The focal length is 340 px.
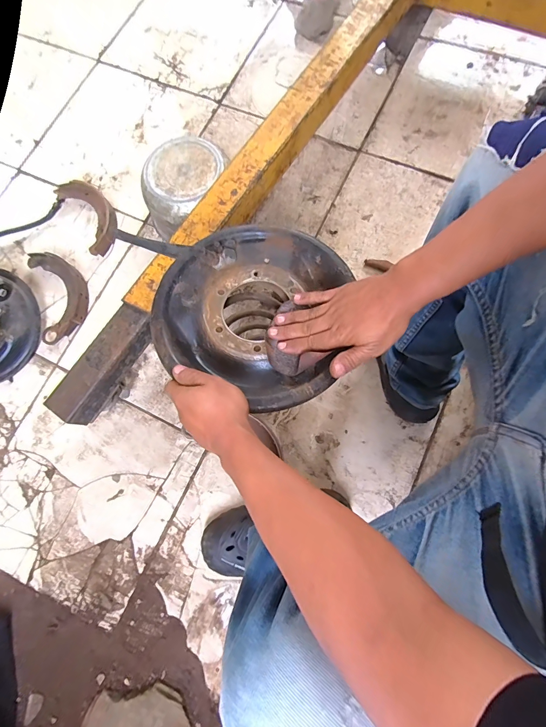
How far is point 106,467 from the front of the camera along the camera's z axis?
2.345 ft

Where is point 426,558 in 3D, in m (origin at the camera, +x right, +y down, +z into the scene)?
(0.132, 0.169, 0.294)

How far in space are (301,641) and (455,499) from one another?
19.5 centimetres

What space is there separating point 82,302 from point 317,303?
1.973 feet

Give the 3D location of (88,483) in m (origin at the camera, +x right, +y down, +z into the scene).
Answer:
(-0.383, 0.249, 0.708)

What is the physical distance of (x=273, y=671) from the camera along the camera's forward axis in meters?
0.224

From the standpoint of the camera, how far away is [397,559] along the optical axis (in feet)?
0.773

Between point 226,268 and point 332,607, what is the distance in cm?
40.0

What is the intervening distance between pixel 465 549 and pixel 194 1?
4.716 ft

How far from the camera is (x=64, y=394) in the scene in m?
0.582

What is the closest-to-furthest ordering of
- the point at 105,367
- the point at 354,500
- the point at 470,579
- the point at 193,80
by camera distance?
1. the point at 470,579
2. the point at 105,367
3. the point at 354,500
4. the point at 193,80

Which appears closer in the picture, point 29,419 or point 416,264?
point 416,264

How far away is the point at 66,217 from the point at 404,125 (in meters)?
0.885

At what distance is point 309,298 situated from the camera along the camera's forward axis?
1.430 feet

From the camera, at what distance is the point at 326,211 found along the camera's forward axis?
826mm

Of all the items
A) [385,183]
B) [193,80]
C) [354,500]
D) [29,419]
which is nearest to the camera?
[354,500]

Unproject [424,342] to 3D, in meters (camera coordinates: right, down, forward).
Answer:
(0.238, -0.034, 0.536)

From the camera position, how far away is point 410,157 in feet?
2.785

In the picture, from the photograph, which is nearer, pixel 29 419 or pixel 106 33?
pixel 29 419

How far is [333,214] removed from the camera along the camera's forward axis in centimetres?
82.6

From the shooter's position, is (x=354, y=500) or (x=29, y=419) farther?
(x=29, y=419)

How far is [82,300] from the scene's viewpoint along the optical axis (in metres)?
0.776

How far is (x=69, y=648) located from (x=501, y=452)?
0.822 meters
